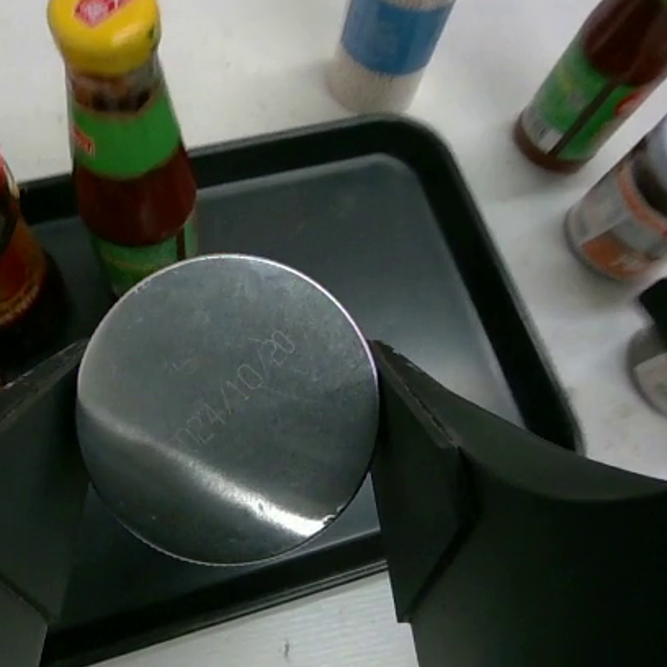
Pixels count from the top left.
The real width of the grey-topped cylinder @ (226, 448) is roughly 2 inches.
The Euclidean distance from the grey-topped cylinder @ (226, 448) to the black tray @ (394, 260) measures 11 inches.
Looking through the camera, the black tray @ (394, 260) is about 15 inches away.
